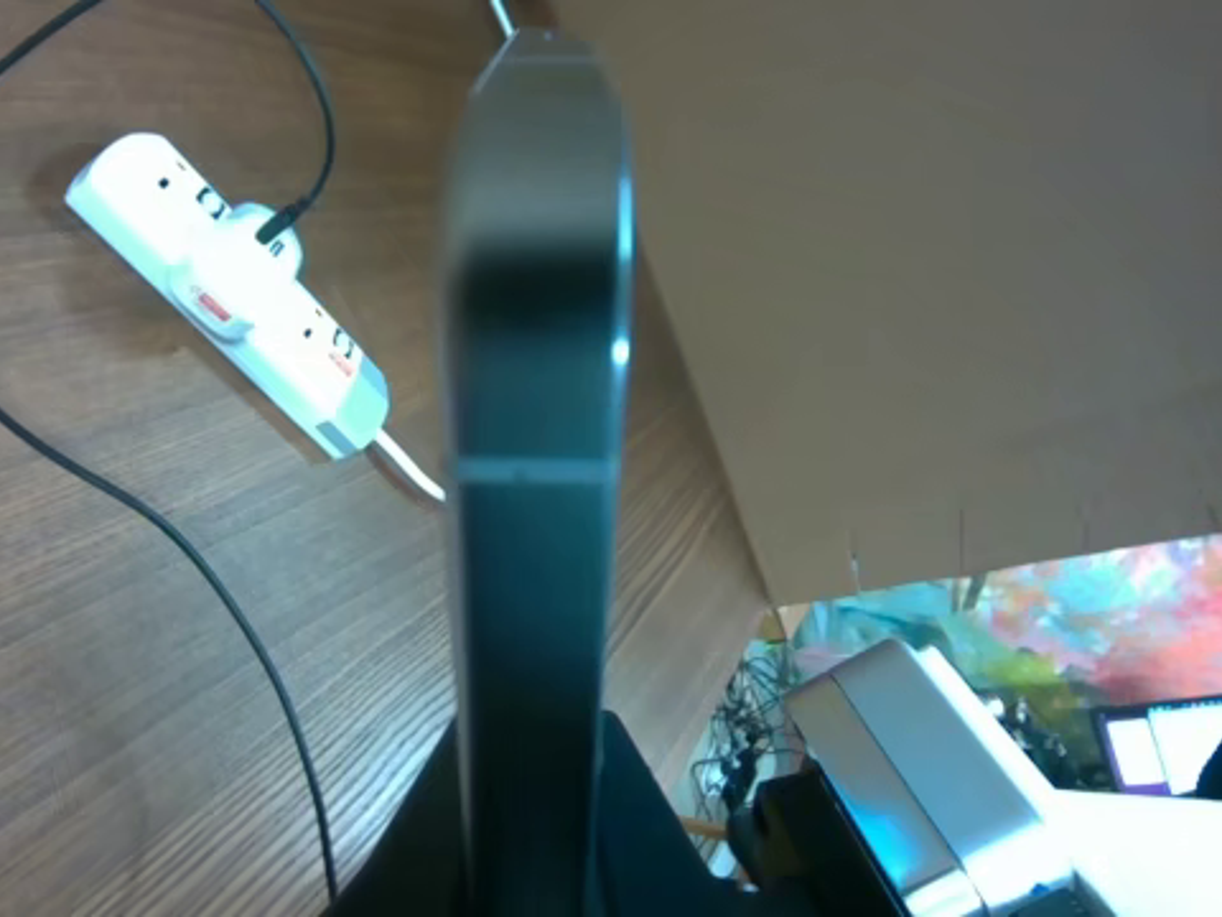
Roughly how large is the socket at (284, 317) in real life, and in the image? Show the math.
Real size: about 20.4 cm
Endpoints: (108, 148), (385, 414)
Size in pixels = sqrt((385 - 108)^2 + (414 - 148)^2) = 384 px
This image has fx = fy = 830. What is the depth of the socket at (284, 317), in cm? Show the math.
Distance = focal length * real size / size in pixels = 830 * 20.4 / 384 = 44.1 cm
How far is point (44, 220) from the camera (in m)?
0.398
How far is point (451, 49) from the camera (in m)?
0.722
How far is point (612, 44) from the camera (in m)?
0.853
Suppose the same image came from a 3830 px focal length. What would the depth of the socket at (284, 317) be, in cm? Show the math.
Distance = focal length * real size / size in pixels = 3830 * 20.4 / 384 = 203.5 cm
